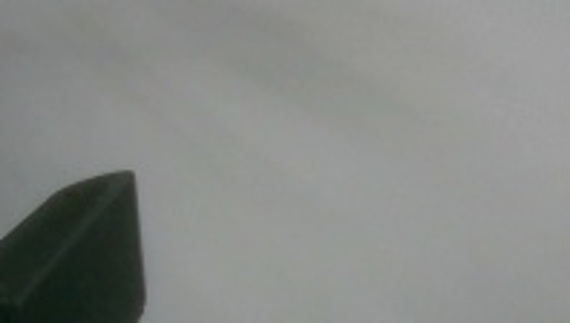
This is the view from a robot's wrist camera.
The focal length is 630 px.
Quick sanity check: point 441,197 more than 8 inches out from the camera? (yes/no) Yes
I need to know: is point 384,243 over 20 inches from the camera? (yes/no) No
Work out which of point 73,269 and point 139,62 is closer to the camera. Point 73,269
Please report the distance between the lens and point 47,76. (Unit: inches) 14.1 inches
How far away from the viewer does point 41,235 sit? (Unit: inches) 3.1 inches
